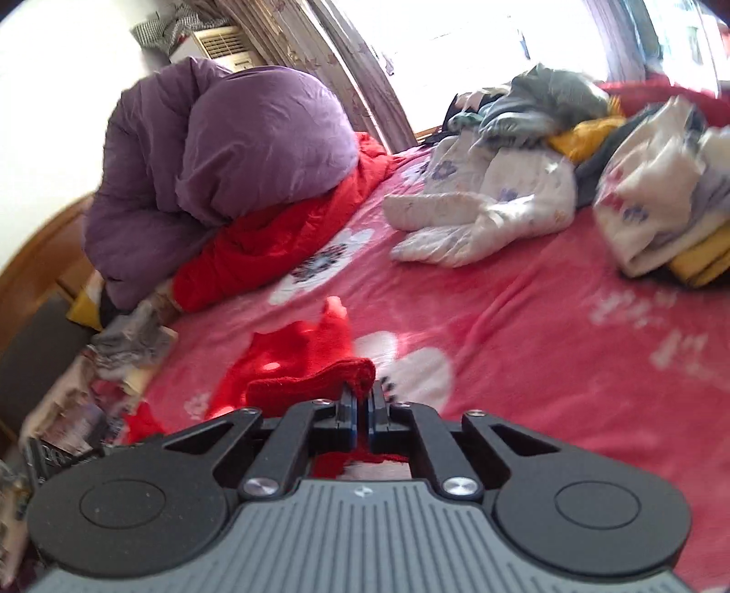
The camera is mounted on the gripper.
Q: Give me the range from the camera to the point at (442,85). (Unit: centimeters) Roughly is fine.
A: 257 centimeters
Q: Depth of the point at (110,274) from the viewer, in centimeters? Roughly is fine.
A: 72 centimeters
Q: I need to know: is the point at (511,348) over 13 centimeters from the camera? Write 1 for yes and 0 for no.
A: 1
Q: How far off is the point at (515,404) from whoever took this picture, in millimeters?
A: 252 millimeters
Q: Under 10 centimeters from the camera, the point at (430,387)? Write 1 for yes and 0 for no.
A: 0
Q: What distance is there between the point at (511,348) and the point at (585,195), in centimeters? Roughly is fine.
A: 28 centimeters
